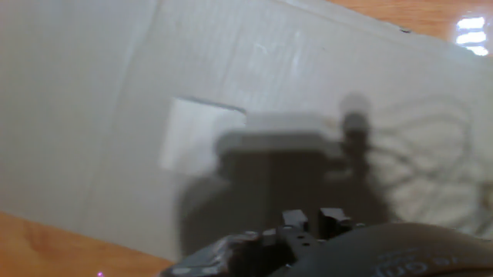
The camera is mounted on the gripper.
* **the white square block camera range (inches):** 13.2
